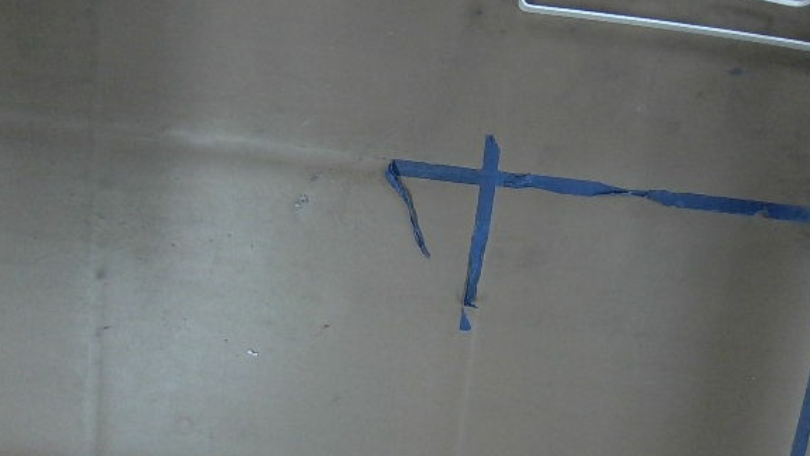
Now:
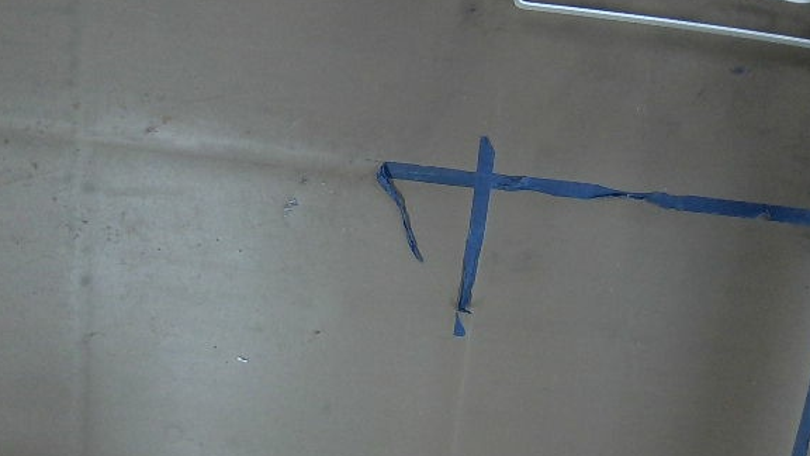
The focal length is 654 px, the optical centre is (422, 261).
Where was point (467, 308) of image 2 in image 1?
[473, 303]
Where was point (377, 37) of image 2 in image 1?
[386, 38]
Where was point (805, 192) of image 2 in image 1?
[802, 190]
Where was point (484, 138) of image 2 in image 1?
[489, 137]
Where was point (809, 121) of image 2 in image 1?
[805, 121]
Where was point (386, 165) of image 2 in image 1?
[394, 163]
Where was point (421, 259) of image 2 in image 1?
[427, 255]
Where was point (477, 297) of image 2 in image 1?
[482, 292]
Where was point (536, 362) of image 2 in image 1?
[540, 356]
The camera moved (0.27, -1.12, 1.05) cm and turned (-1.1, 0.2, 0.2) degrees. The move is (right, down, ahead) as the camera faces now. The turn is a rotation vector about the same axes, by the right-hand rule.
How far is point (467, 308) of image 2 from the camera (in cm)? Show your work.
In image 1: (473, 303)
Lens distortion: small
With the camera's turn undone = (473, 303) rotated by (1.1, -0.2, -0.2) degrees = (471, 290)
Shift in y = 290 − 308 = -18 px
Pixels from centre = 290 − 261 = 29 px
Depth = (focal length × move down − pixels from centre × move ahead) / shift = (654 × (-1.12) − 29 × 1.05) / (-18) = (-732.48 − 30.45) / (-18) = -762.93 / (-18) = 42.4 cm
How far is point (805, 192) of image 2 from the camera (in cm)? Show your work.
In image 1: (802, 190)
Lens distortion: small
With the camera's turn undone = (802, 190) rotated by (1.1, -0.2, -0.2) degrees = (800, 176)
Shift in y = 176 − 192 = -16 px
Pixels from centre = 176 − 261 = -85 px
Depth = (focal length × move down − pixels from centre × move ahead) / shift = (654 × (-1.12) − (-85) × 1.05) / (-16) = (-732.48 − (-89.25)) / (-16) = -643.23 / (-16) = 40.2 cm
